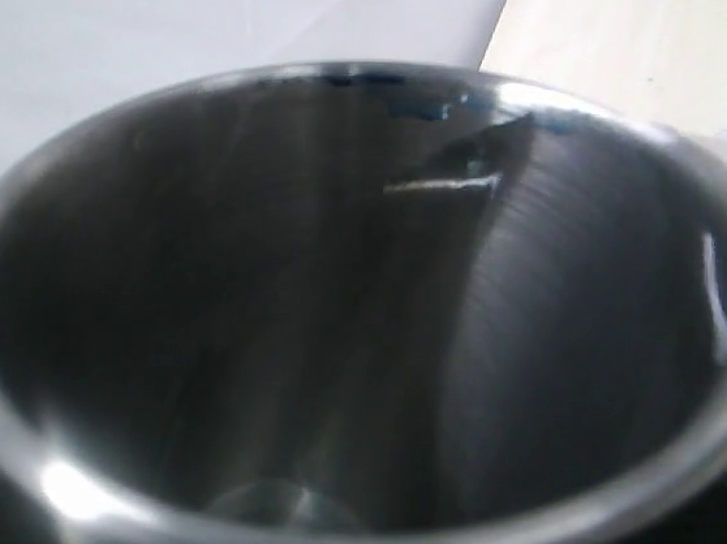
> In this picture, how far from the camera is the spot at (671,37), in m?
The spot at (671,37) sits about 0.406 meters away.
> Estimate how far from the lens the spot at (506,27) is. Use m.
0.560 meters.
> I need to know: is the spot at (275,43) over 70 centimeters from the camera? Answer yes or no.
no
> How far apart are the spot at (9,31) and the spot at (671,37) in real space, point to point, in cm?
The distance is about 39.2 centimeters.
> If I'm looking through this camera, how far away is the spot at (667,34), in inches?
I'd estimate 16.1 inches.
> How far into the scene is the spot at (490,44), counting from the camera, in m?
Somewhere near 0.564 meters.
